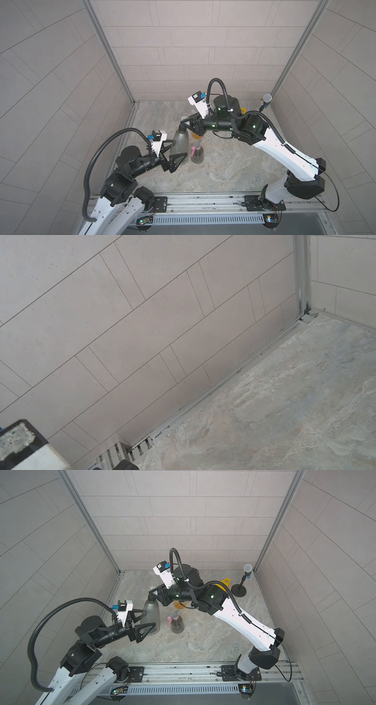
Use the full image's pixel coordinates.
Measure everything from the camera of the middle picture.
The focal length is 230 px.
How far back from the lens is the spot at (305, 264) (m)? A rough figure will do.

0.73 metres

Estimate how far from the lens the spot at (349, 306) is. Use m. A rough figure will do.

0.68 metres

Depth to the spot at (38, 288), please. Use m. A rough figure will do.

0.48 metres

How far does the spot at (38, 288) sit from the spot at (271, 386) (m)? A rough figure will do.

0.59 metres

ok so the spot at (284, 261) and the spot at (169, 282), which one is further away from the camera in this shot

the spot at (284, 261)

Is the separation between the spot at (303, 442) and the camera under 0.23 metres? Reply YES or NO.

NO

